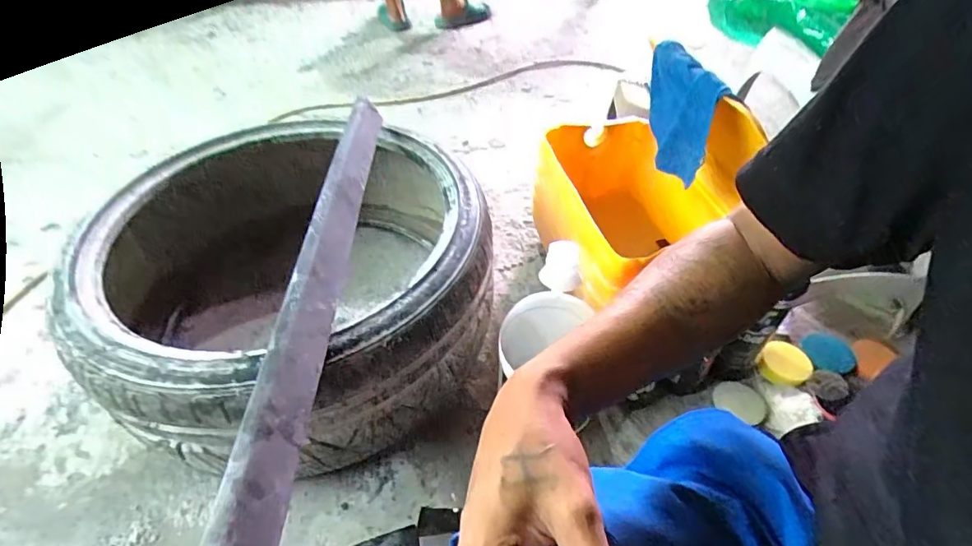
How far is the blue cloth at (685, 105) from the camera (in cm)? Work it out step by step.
Endpoints: (685, 48), (685, 188)
Actual size ≈ 20.6 cm
Size in pixels = 188 - 48 = 140 px
Focal length ≈ 490 px
Distance from the camera = focal length · actual size / size in pixels = 490 · 20.6 / 140 = 72.1 cm
